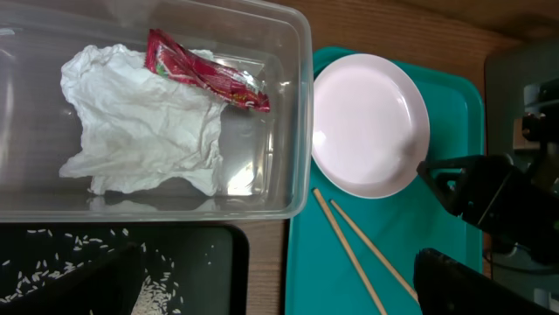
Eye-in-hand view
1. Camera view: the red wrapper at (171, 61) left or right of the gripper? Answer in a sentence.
I'm going with left.
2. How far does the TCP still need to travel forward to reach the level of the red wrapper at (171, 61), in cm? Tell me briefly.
Approximately 22 cm.
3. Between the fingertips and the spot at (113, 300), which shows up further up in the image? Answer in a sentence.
In the image, the fingertips appear further up.
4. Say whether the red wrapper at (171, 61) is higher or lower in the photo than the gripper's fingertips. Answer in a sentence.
The red wrapper at (171, 61) is higher in the photo.
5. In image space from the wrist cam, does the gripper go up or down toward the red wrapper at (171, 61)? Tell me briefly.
Up in the wrist-cam view.
